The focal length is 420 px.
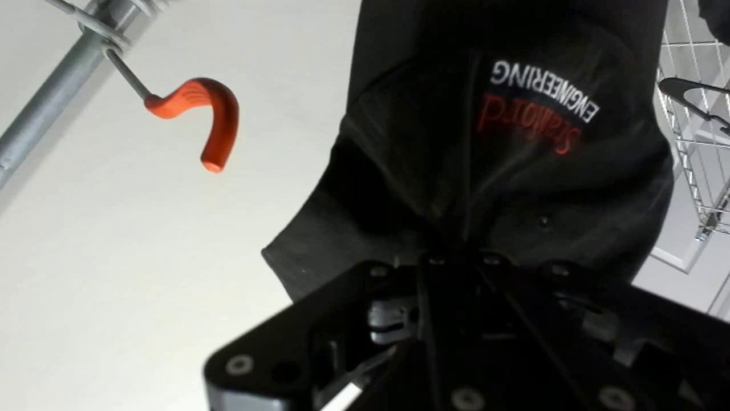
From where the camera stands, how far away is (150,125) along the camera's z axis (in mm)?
619

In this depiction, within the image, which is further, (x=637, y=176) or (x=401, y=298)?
(x=637, y=176)

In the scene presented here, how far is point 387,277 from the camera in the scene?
0.119m

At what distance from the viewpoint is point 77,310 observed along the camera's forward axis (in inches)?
24.47

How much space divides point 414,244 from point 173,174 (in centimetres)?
59.7

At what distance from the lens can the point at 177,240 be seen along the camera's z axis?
0.663m

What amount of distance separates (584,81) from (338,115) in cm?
61.2

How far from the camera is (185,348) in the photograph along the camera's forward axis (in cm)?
70.5

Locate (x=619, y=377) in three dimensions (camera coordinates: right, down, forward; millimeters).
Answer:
(44, 30, 73)

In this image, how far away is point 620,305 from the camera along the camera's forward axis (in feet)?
0.346

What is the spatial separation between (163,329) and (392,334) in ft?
2.211

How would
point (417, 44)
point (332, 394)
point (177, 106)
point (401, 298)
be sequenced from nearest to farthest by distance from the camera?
1. point (332, 394)
2. point (401, 298)
3. point (417, 44)
4. point (177, 106)

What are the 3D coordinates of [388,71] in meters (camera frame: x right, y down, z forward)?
(0.007, -0.049, 0.152)

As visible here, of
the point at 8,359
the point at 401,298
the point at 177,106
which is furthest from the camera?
the point at 8,359

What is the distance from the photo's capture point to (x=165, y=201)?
2.123ft

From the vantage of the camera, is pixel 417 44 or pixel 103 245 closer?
pixel 417 44

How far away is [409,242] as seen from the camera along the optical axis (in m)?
0.142

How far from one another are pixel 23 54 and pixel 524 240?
0.680 metres

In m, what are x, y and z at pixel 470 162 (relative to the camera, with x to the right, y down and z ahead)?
(0.035, -0.015, 0.141)

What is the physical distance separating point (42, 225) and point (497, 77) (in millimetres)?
669

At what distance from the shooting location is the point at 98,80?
55.8 centimetres

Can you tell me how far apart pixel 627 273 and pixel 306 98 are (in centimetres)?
61.9

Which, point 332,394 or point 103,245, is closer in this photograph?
point 332,394
